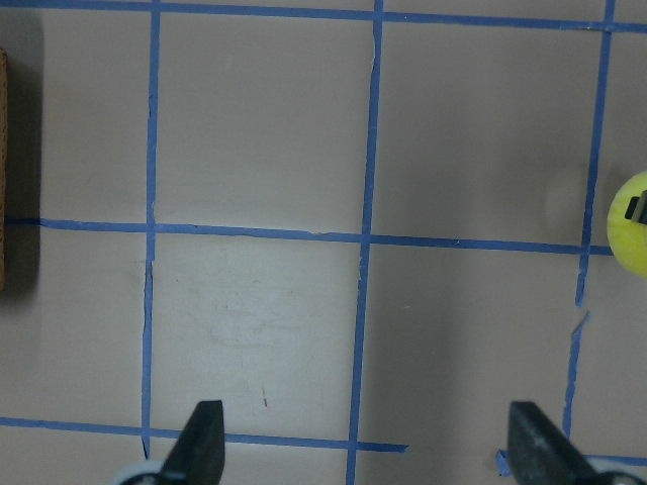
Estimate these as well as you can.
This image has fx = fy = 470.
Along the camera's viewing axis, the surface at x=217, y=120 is 51 centimeters out.
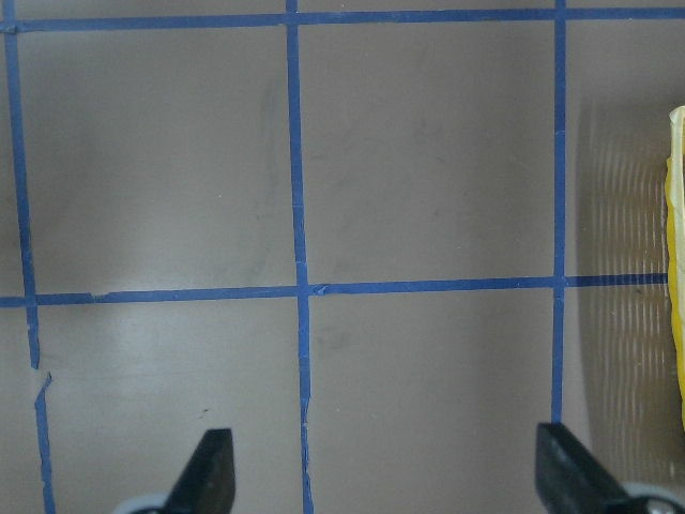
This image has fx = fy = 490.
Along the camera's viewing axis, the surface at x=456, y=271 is 46 centimeters out.
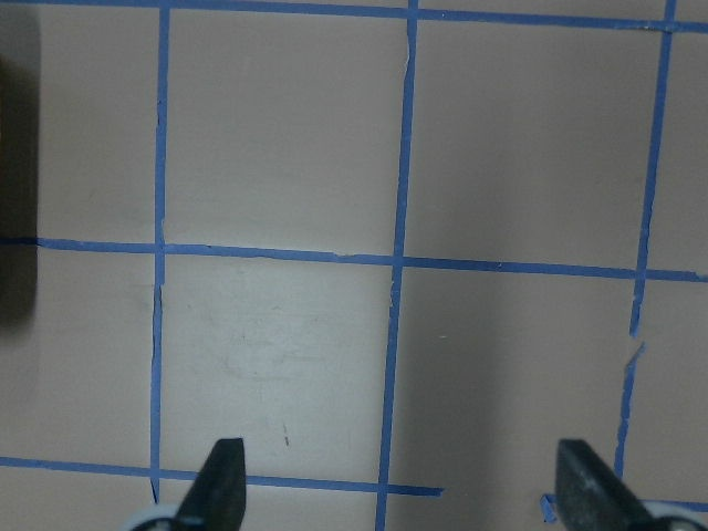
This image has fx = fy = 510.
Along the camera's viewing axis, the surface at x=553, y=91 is 49 centimeters out.
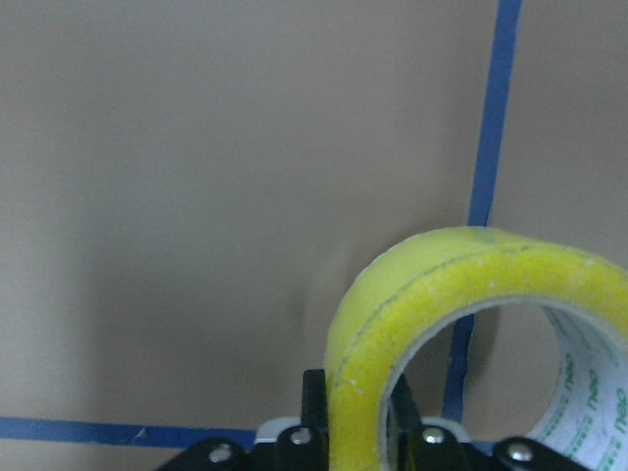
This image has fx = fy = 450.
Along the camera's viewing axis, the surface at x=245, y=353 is 23 centimeters out.
